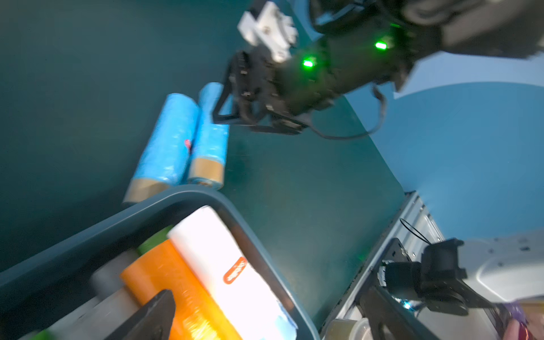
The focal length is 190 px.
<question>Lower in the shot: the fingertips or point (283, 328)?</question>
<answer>point (283, 328)</answer>
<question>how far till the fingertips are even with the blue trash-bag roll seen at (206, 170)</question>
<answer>0.155 m</answer>
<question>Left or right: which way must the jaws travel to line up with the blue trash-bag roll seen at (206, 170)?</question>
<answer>left</answer>
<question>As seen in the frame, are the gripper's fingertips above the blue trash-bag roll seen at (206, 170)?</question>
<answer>no</answer>
